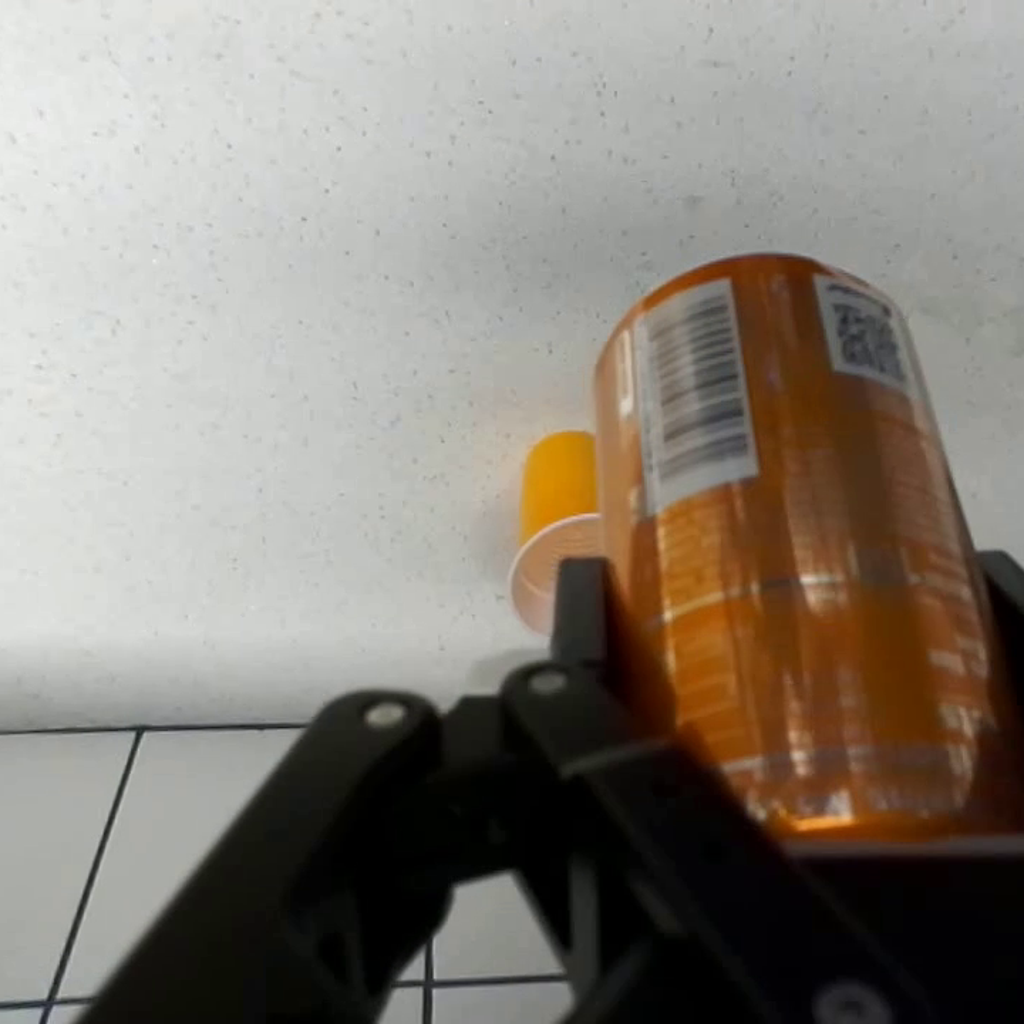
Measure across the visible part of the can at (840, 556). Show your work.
Physical size ≈ 5.0 cm
Edges: (618, 618), (964, 522)
Size in the image = √((964 - 618)² + (618 - 522)²) = 359 px
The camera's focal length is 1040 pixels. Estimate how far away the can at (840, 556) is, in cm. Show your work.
Distance from the camera = focal length · physical size / size in the image = 1040 · 5.0 / 359 = 14.5 cm
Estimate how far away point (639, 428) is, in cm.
15.9
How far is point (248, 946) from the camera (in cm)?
8.2
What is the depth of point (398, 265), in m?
0.572
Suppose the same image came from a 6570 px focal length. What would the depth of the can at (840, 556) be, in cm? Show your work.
Distance from the camera = focal length · physical size / size in the image = 6570 · 5.0 / 359 = 91.5 cm
